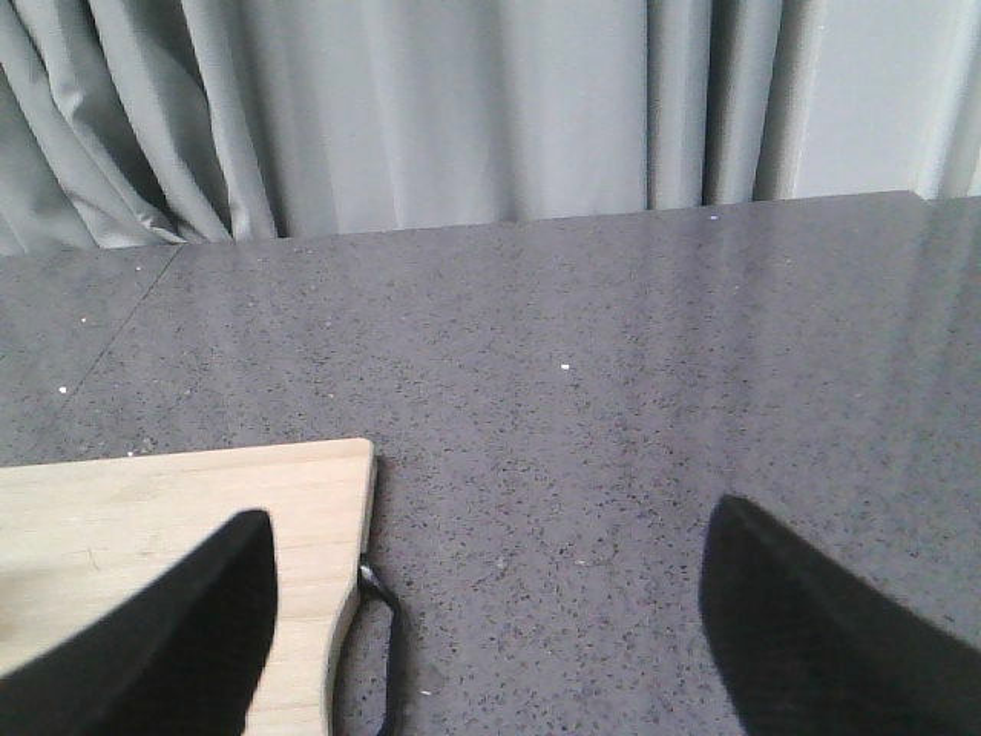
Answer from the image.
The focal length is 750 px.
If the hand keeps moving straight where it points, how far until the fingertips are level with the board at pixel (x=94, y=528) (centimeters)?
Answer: 22.3 cm
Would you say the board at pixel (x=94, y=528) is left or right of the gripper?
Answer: left
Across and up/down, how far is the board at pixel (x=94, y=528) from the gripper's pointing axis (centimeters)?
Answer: left: 19.6 cm and down: 14.2 cm
